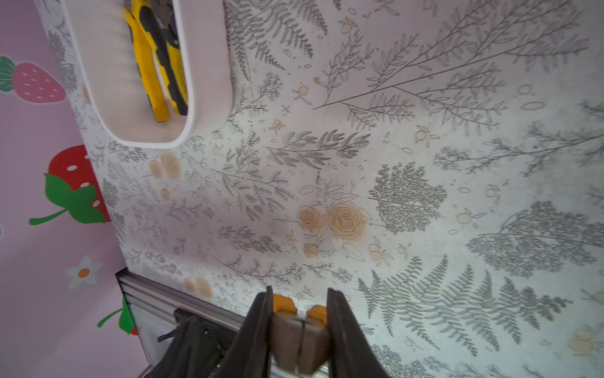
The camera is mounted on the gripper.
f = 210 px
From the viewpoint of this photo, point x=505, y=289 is 0.17 m away.
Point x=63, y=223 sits 0.43 m from the camera.
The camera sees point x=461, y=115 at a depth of 0.16 m.
